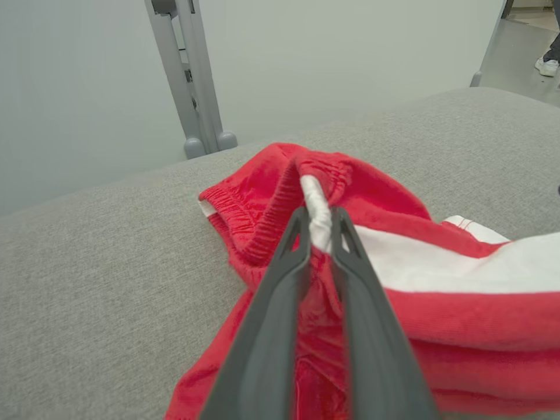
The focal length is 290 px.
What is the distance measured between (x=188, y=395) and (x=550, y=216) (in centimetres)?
30.4

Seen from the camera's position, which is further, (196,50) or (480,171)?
(196,50)

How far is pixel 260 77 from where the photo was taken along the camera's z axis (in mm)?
595

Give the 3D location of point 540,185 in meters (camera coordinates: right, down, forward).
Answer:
(0.260, -0.024, 0.253)

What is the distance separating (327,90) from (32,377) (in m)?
0.695

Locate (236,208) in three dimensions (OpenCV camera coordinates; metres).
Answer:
(-0.028, -0.001, 0.192)

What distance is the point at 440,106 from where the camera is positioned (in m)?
0.416

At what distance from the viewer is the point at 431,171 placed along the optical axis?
27.4 cm

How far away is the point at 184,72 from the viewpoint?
543 millimetres

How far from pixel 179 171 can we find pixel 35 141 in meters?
0.367

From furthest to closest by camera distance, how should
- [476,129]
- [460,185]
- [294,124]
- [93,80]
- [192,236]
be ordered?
[294,124]
[93,80]
[476,129]
[460,185]
[192,236]

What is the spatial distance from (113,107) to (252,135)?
27.2 centimetres

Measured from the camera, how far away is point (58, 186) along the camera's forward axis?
22.16 inches

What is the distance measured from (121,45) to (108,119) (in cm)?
12.9

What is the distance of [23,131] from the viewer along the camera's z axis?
488mm

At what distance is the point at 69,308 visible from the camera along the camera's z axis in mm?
192

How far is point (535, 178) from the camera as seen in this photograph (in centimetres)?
26.2

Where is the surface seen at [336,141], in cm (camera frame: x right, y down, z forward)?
(6.8, -8.3, 33.8)

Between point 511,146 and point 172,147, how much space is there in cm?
59.1

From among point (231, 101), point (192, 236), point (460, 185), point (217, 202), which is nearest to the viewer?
point (217, 202)

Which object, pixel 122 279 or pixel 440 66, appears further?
pixel 440 66

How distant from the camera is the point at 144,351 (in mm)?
168

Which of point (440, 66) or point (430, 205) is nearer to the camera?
point (430, 205)
